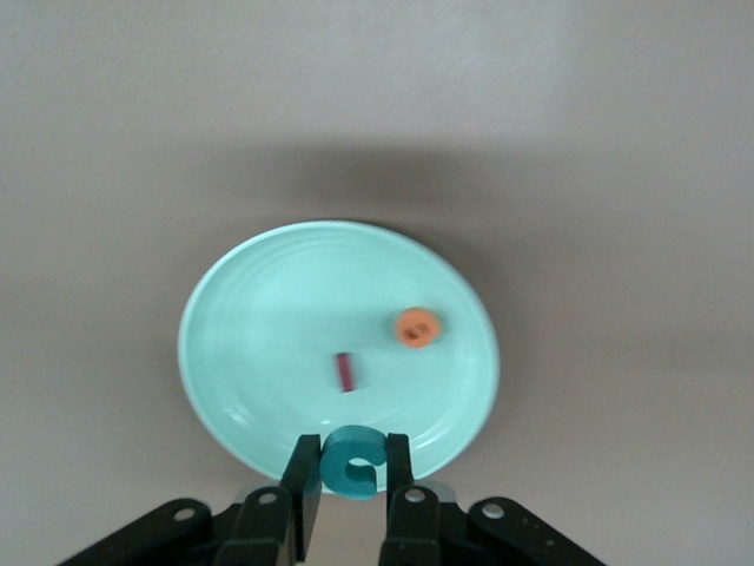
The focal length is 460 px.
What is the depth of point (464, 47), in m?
0.23
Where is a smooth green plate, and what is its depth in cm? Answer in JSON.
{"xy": [308, 291], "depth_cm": 28.6}
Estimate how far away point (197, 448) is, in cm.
34.7
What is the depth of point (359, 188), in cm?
26.6
